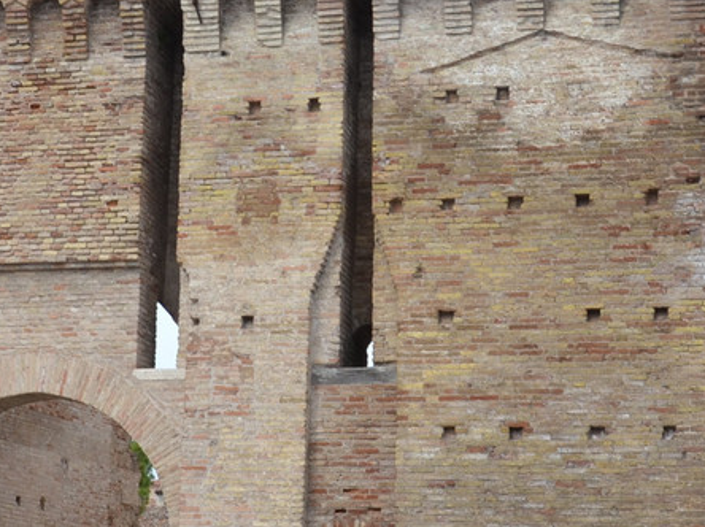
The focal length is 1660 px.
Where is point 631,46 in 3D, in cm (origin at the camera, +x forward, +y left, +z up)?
(1593, -264, 206)

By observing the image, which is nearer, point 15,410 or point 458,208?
point 458,208

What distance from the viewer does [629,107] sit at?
15.8m

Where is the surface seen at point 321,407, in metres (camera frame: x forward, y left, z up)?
(15.88, 0.30, -1.37)

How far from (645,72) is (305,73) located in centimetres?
332

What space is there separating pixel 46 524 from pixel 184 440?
530 centimetres

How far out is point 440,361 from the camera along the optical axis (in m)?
15.6

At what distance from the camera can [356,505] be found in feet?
51.3

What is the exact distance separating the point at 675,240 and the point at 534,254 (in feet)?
4.24

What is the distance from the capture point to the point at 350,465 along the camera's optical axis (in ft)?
51.6

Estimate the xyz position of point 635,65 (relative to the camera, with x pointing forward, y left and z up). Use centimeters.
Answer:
(1590, -268, 187)

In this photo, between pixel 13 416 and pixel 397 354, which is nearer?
pixel 397 354

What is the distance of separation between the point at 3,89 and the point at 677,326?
24.2 ft

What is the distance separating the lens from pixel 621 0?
633 inches

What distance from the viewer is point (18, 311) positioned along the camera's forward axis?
55.1 feet

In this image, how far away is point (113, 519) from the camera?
22.5 meters

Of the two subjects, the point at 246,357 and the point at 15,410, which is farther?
the point at 15,410

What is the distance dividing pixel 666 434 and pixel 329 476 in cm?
314

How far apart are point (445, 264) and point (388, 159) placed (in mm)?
1211

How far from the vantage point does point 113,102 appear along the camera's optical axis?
17.1 metres

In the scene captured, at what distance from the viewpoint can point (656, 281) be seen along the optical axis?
15.3 metres
